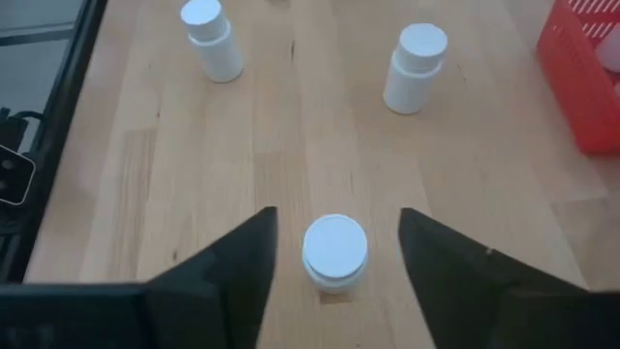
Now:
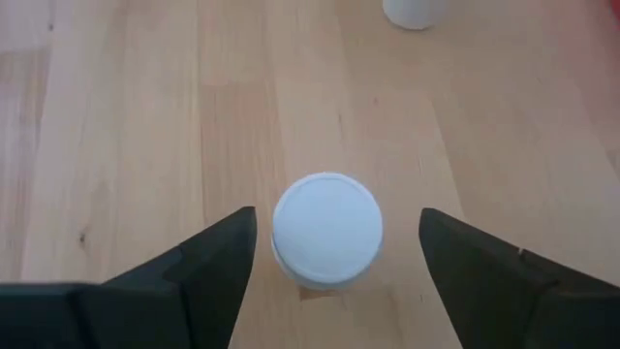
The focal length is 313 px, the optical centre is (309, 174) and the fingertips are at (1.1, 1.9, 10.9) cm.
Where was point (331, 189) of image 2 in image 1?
[337, 225]
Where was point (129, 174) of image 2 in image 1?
[206, 213]
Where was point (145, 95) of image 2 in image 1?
[217, 160]
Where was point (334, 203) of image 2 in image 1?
[338, 233]
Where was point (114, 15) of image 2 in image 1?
[199, 106]
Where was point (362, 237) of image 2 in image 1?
[355, 251]
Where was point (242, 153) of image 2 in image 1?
[282, 202]
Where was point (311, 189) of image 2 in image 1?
[325, 225]
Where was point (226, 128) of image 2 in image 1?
[271, 183]
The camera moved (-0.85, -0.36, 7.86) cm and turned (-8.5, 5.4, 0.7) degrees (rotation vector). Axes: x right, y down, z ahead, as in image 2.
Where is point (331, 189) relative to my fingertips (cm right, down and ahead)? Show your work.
Match in image 1: (337, 225)
Lens distortion: small, but the shift is too small to rely on once the turn is undone
Depth by eye: about 10.4 cm
Right of the camera = (x - centre x) * depth / focal length = (331 - 309) * 10.4 / 313 = 0.7 cm
Down from the camera = (y - centre y) * depth / focal length = (189 - 174) * 10.4 / 313 = 0.5 cm
Offset = (right, down, depth) - fingertips = (0.7, 0.5, 10.4) - (1.1, 1.9, 10.9) = (-0.4, -1.4, -0.5) cm
Between the fingers? maybe
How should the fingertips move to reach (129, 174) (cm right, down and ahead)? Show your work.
Match in image 1: (206, 213)
Lens distortion: small
Corrected for the turn = (206, 213) rotated by (8.5, -5.4, -0.7) degrees = (173, 168)
Disparity in x = 173 - 129 = 44 px
Pixels from centre = 173 - 309 = -136 px
Depth = (focal length * move right - pixels from centre * move ahead) / disparity = (313 * (-0.85) - (-136) * 7.86) / 44 = (-266.05 - (-1068.96)) / 44 = 802.91 / 44 = 18.2 cm
Right of the camera = (x - centre x) * depth / focal length = (129 - 309) * 18.2 / 313 = -10.5 cm
Down from the camera = (y - centre y) * depth / focal length = (174 - 174) * 18.2 / 313 = 0.0 cm
Offset = (right, down, depth) - fingertips = (-10.5, 0.0, 18.2) - (1.1, 1.9, 10.9) = (-11.6, -1.9, 7.3) cm
Between the fingers? no
